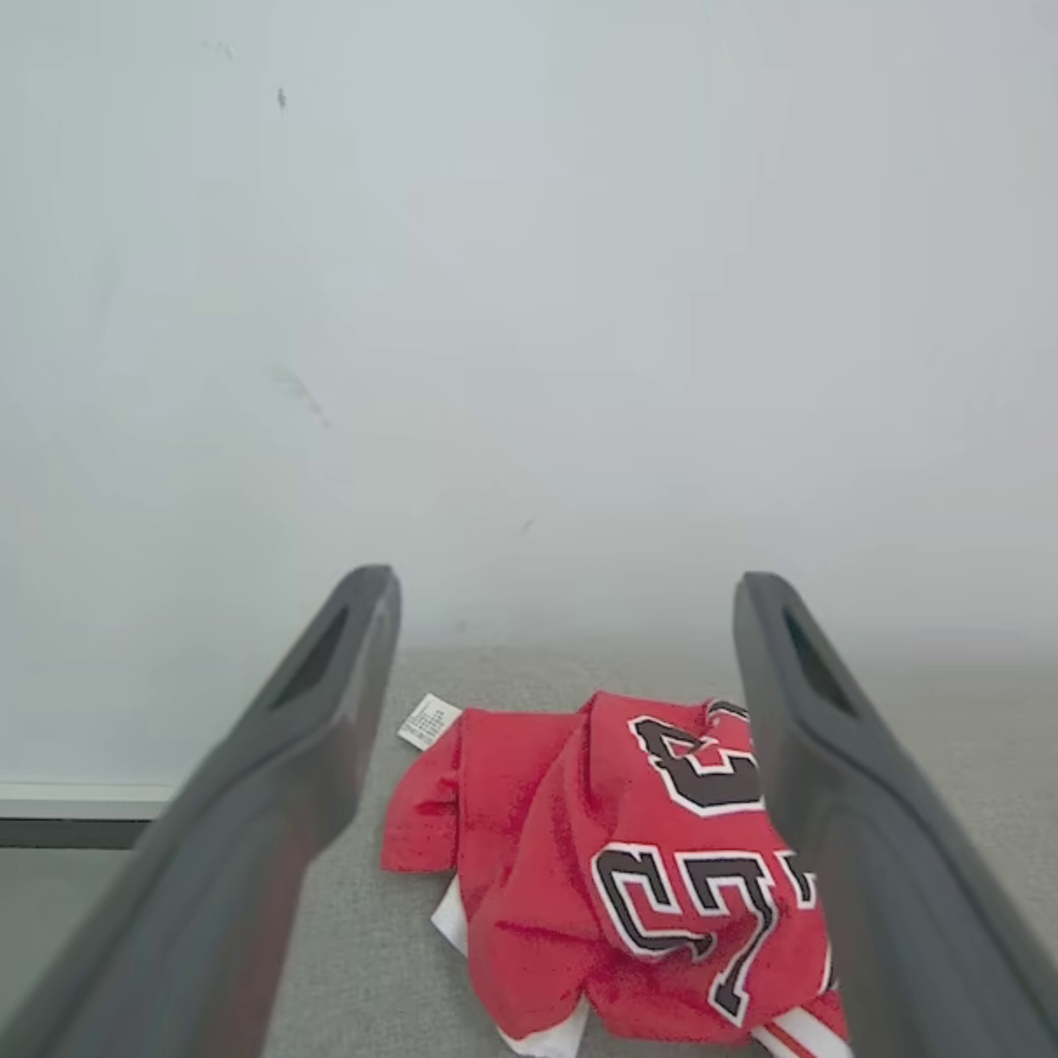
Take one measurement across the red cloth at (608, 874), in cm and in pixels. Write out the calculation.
Actual size: about 12.6 cm
Endpoints: (599, 693), (616, 1032)
Size in pixels = sqrt((616 - 599)^2 + (1032 - 693)^2) = 339 px
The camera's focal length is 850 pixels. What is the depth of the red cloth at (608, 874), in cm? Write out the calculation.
Depth = focal length * actual size / size in pixels = 850 * 12.6 / 339 = 31.6 cm
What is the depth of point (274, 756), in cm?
7.9
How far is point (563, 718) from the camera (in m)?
0.388
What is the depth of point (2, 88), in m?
0.411
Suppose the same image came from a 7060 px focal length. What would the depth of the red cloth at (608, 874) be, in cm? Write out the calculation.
Depth = focal length * actual size / size in pixels = 7060 * 12.6 / 339 = 262.4 cm
